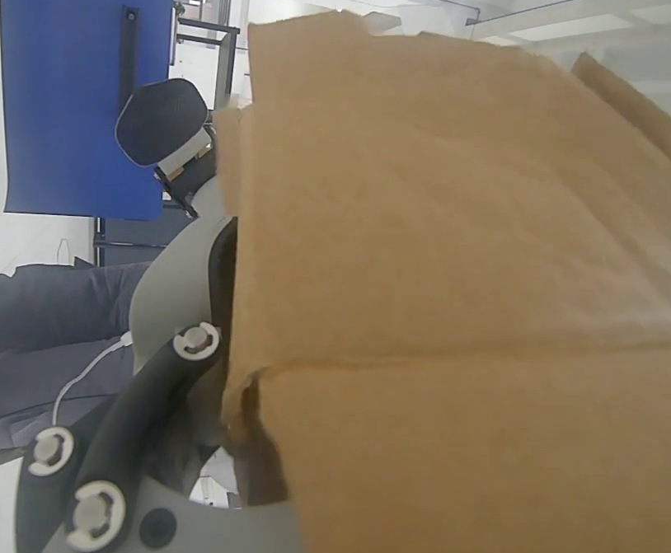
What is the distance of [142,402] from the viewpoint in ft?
0.220

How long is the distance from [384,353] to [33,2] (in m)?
0.575

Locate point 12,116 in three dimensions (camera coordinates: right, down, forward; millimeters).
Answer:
(-396, -199, 403)

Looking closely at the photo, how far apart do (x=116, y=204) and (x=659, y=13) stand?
18.057ft

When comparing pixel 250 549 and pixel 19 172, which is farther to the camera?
pixel 19 172

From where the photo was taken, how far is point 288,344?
0.222ft

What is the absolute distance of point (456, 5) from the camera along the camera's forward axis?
5013mm

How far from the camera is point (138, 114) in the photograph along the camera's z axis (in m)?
0.209

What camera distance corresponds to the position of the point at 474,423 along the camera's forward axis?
68 mm

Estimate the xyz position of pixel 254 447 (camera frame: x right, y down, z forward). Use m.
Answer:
(-0.013, 0.028, 0.065)

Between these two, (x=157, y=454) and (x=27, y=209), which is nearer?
(x=157, y=454)

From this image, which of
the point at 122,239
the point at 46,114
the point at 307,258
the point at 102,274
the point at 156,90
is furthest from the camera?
the point at 122,239

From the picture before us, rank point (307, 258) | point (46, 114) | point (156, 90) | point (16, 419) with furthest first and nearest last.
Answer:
point (16, 419) > point (46, 114) > point (156, 90) > point (307, 258)

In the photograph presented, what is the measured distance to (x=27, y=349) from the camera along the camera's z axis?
0.683m

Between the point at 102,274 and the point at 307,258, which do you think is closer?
the point at 307,258

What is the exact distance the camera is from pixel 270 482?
0.208ft

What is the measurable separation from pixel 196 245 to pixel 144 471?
0.183ft

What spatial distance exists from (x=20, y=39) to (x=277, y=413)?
0.569 meters

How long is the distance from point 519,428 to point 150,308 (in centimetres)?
8.0

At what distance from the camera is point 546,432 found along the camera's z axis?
0.227ft

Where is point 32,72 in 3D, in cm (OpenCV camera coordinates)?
(-36.3, -24.9, 39.6)

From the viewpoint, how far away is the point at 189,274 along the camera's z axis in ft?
0.307

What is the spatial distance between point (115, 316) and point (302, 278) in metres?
0.832
